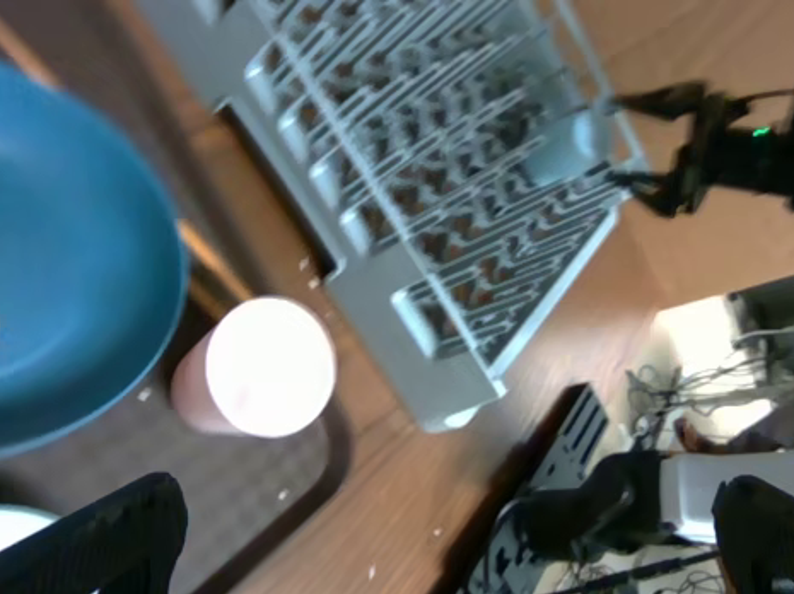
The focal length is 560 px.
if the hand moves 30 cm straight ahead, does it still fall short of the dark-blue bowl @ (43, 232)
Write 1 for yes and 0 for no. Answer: 0
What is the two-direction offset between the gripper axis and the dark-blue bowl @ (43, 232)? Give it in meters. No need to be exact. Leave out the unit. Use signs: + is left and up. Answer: (+0.24, -0.03)
